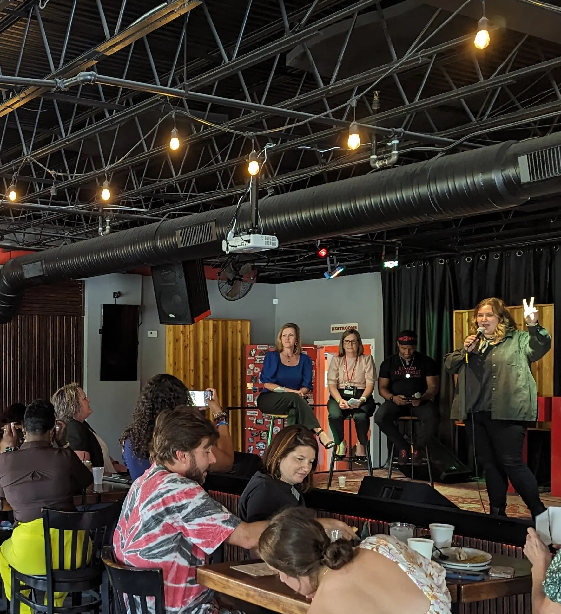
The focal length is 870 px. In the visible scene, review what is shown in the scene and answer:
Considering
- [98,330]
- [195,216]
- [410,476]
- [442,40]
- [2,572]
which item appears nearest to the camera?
[2,572]

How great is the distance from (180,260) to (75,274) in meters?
1.75

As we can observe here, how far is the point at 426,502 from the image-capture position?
4.32m

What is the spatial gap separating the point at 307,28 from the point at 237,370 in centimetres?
918

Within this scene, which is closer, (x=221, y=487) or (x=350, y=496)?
(x=350, y=496)

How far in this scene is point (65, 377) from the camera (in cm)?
1229

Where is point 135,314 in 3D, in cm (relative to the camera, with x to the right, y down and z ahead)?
(-214, 12, 1292)

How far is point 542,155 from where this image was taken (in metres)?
5.27

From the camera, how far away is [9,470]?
4.49m

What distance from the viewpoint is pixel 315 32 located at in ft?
16.0

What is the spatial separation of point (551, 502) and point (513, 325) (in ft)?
11.4

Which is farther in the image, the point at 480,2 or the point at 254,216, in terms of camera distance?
the point at 254,216

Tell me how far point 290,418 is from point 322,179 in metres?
3.01

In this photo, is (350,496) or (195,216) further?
(195,216)

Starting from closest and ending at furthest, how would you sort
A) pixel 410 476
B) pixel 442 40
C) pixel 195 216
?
pixel 442 40, pixel 195 216, pixel 410 476

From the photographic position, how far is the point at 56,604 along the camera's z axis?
14.3 feet

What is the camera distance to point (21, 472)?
4474 mm

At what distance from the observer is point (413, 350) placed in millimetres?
9476

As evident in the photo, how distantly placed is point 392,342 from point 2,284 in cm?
527

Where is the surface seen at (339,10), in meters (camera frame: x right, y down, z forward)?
(0.33, -1.65, 4.97)

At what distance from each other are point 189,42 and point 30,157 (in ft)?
7.50

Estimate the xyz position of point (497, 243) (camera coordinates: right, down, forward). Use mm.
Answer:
(2558, -743, 10294)

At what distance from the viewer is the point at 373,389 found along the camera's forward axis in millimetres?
9574
